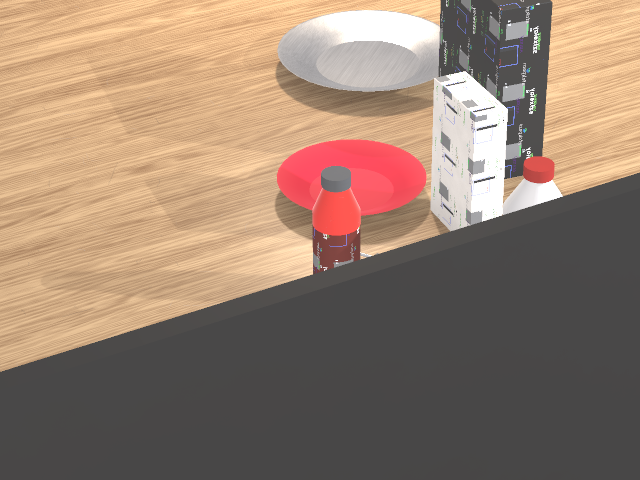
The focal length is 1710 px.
depth of the point at column 562, row 73
Reply in plain English.
Answer:
From the look of it, the point at column 562, row 73 is 2.18m from the camera.
Tell me how far into the scene the bottle @ column 335, row 221 sits, measured from the camera. Reply in plain English.
Answer:
The depth at the bottle @ column 335, row 221 is 1.70m.
Tell me whether the box @ column 503, row 63 is closer to the camera than the plate @ column 363, row 50.
Answer:
Yes
Can you see whether the point at column 189, row 396 or the point at column 350, row 26 is farther from the camera? Reply in plain English.
Answer:
In this photo, of the point at column 189, row 396 and the point at column 350, row 26, the more distant one is the point at column 350, row 26.
How far is the point at column 350, row 211 from me, looking through this camera? Reply in plain English.
Answer:
The depth of the point at column 350, row 211 is 1.70m.
